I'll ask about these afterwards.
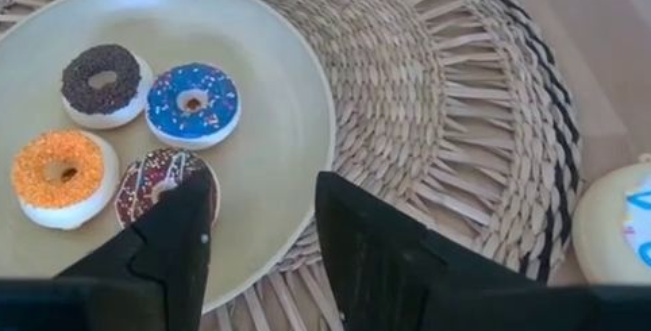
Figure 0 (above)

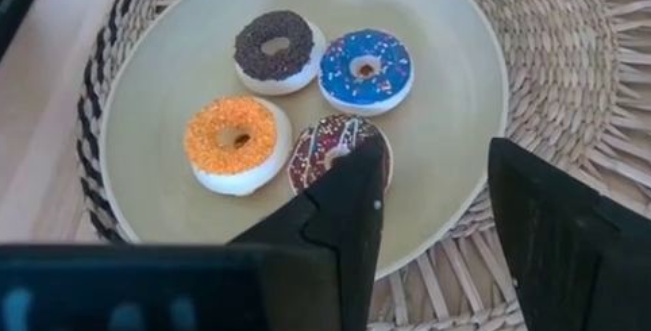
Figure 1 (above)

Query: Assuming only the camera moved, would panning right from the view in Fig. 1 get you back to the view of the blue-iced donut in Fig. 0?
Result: yes
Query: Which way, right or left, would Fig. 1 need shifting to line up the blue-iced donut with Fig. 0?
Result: left
